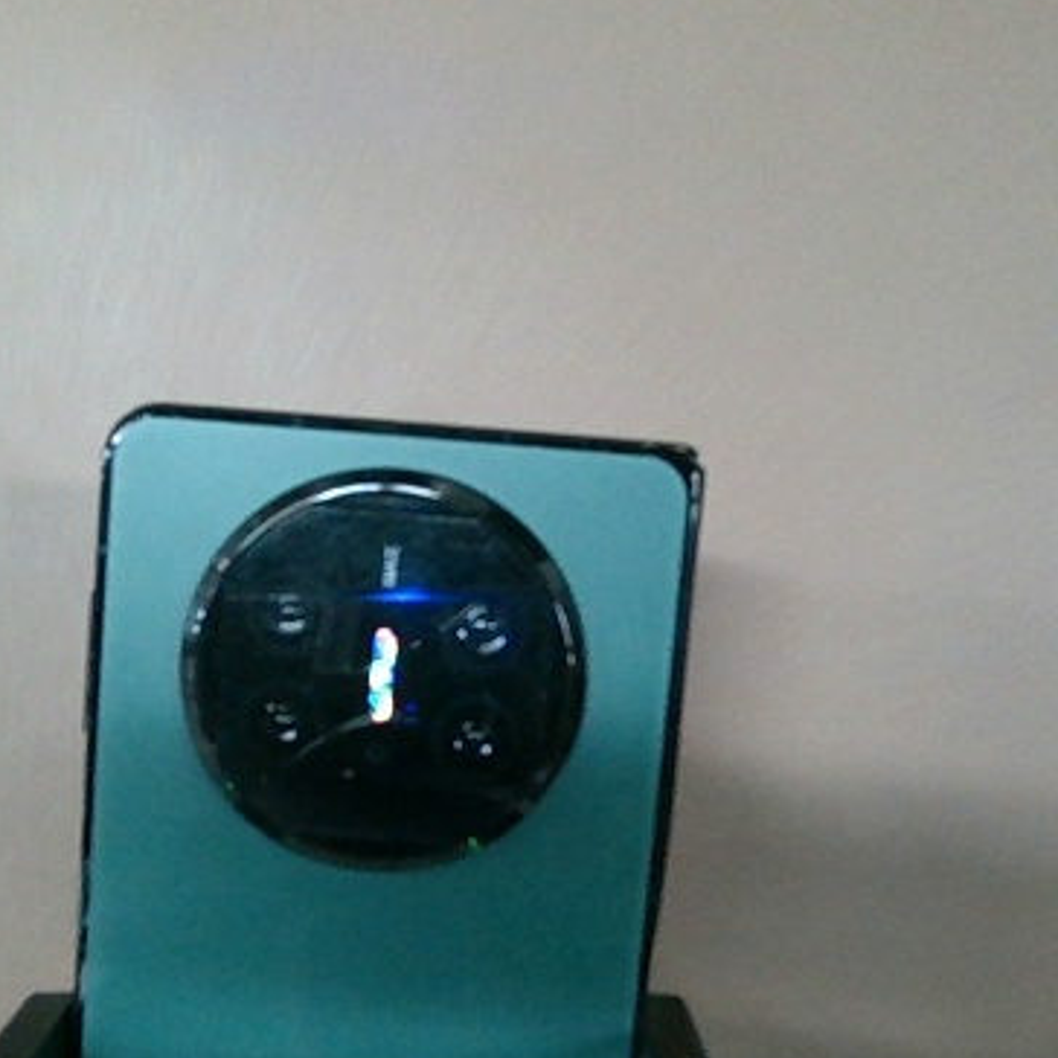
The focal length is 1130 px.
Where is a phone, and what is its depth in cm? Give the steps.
Pixel: (388, 649)
Edge pixels: (85, 861), (655, 907)
Span in the image = sqrt((655 - 85)^2 + (907 - 861)^2) = 572 px
Actual span: about 7.2 cm
Distance = focal length * actual span / span in the image = 1130 * 7.2 / 572 = 14.2 cm
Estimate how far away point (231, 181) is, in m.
0.191
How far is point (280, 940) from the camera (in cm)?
14.1
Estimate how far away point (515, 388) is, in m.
0.191
